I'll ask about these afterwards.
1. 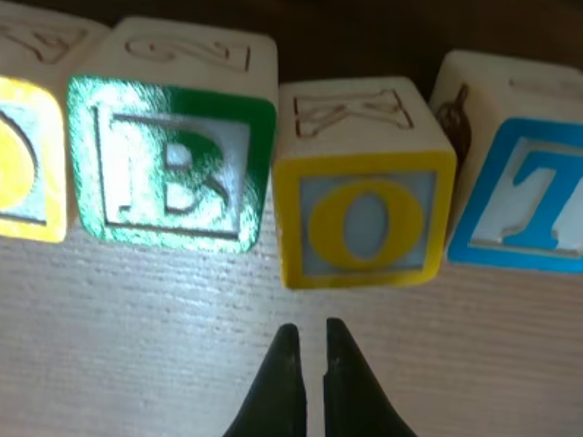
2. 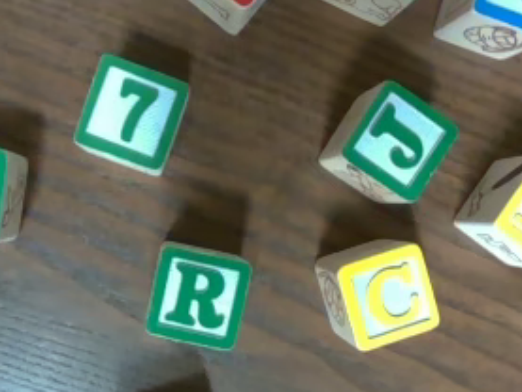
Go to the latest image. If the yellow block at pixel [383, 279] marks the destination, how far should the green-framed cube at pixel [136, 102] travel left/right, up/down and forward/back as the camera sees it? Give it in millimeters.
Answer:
80 mm right, then 56 mm down, then 9 mm forward
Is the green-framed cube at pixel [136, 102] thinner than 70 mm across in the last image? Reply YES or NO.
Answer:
YES
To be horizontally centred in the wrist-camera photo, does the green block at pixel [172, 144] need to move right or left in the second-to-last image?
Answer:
right
